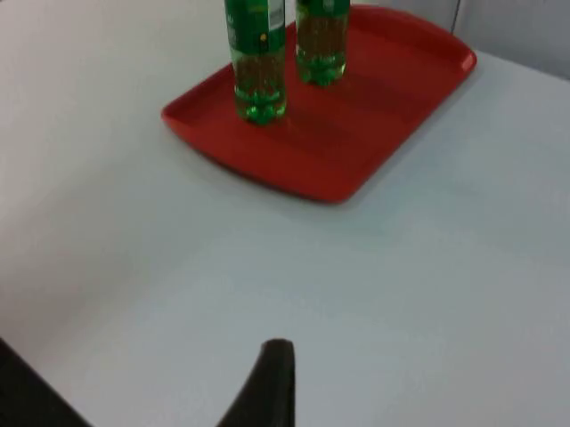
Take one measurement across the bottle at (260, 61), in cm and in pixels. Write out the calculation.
Physical size ≈ 5.6 cm
Endpoints: (233, 62), (284, 61)
Apparent size = sqrt((284 - 233)^2 + (62 - 61)^2) = 51 px
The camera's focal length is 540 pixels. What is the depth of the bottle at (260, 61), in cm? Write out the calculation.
Depth = focal length * physical size / apparent size = 540 * 5.6 / 51 = 59.3 cm
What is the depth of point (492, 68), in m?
0.718
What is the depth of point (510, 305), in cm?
46.3
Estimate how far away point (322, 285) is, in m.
0.481
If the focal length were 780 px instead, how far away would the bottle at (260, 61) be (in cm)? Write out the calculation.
Depth = focal length * physical size / apparent size = 780 * 5.6 / 51 = 85.6 cm
